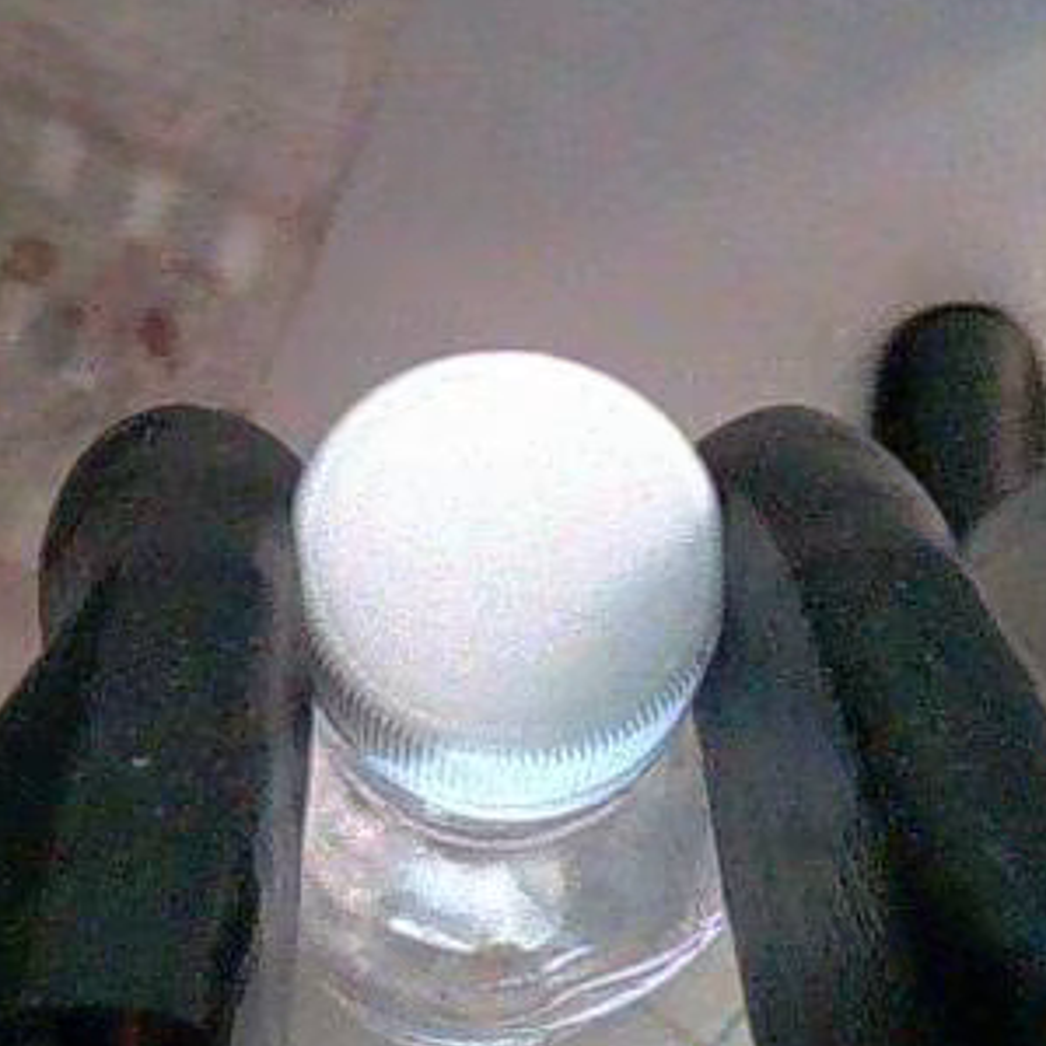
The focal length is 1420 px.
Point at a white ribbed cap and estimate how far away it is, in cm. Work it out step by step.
Location: (505, 519)
Edge pixels: (507, 355), (507, 820)
Span in pixels = 820 - 355 = 465 px
Physical span ~ 3.0 cm
Distance from the camera = focal length * physical span / span in pixels = 1420 * 3.0 / 465 = 9.2 cm
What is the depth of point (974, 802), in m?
0.061
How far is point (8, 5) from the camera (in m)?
0.693
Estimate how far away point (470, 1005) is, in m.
0.120
